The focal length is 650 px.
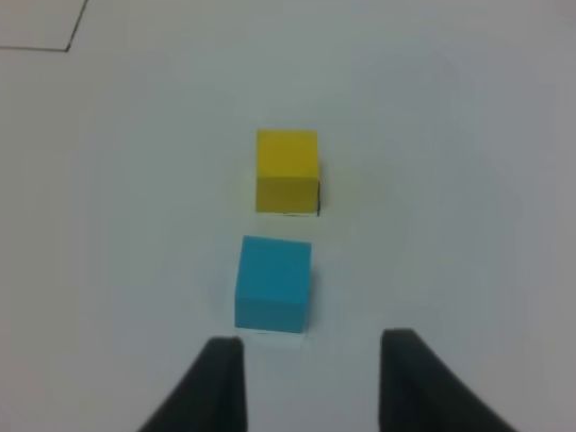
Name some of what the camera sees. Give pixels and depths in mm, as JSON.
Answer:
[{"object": "small matte sky-blue cube", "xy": [274, 282], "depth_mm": 367}]

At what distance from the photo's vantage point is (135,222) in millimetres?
424

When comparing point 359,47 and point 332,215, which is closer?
point 332,215

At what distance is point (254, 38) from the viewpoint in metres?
0.547

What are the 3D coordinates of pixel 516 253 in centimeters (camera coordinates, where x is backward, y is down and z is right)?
(-43.5, 2.5, 15.2)

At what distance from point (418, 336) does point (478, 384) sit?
42 millimetres

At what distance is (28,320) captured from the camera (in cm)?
37.6

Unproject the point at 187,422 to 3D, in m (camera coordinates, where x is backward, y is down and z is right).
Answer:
(-0.087, 0.028, -0.013)

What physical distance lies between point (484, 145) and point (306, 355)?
22.5 cm

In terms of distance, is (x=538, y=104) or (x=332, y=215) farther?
(x=538, y=104)

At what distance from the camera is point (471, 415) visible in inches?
3.44

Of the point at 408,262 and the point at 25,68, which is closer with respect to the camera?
the point at 408,262

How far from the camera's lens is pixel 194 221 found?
428mm

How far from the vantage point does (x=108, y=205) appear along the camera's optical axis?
1.410 ft

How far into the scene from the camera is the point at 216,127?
1.582 ft

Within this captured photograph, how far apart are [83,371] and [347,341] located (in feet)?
0.493

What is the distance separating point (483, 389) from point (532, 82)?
284 mm

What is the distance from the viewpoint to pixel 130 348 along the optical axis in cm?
37.1
